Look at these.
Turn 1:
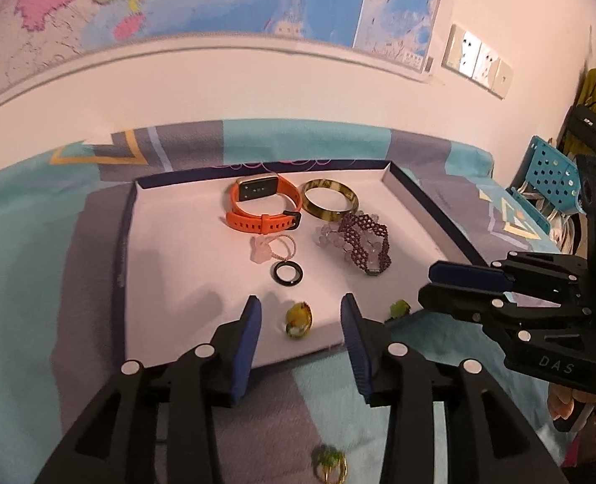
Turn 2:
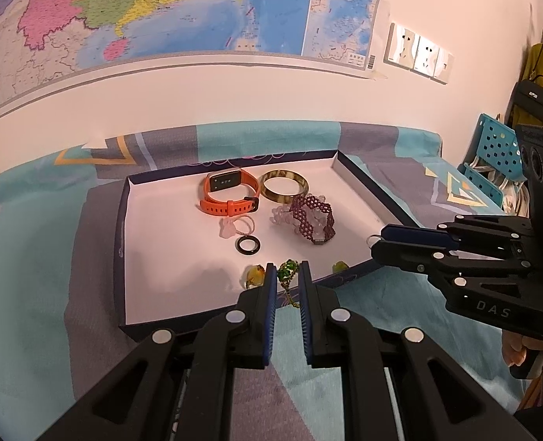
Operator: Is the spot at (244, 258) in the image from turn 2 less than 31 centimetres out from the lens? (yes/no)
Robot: yes
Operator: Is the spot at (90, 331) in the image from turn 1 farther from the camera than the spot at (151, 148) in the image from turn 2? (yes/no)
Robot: no
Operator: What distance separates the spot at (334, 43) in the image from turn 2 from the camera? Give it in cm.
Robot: 30.5
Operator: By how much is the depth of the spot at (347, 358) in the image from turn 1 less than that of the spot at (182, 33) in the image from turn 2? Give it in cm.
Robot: 7.6
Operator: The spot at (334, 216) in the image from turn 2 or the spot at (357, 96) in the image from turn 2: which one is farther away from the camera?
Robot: spot at (357, 96) in the image from turn 2
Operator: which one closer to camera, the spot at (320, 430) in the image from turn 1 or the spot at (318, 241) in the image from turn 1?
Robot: spot at (320, 430) in the image from turn 1
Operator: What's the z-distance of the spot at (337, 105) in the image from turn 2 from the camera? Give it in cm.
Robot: 39.2
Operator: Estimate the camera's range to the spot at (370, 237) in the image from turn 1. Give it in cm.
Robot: 22.4
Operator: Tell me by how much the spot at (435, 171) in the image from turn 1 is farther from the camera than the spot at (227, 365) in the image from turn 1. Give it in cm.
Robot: 34.1
